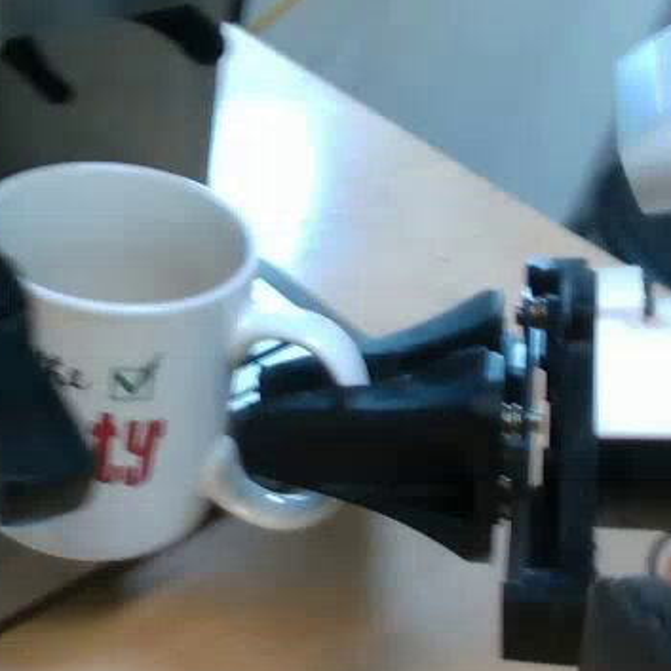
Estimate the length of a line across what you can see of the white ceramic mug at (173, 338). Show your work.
Physical size ≈ 10.9 cm
Opposite edges: (157, 172), (192, 527)
Size in pixels = √((192 − 157)² + (527 − 172)²) = 357 px
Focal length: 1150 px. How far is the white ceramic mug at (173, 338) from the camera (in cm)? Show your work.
Depth = focal length × physical size ÷ size in pixels = 1150 × 10.9 ÷ 357 = 35.1 cm
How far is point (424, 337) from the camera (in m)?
0.320
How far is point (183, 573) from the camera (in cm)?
45.9
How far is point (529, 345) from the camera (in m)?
0.298
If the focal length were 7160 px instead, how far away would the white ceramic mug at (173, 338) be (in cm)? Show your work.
Depth = focal length × physical size ÷ size in pixels = 7160 × 10.9 ÷ 357 = 218.6 cm
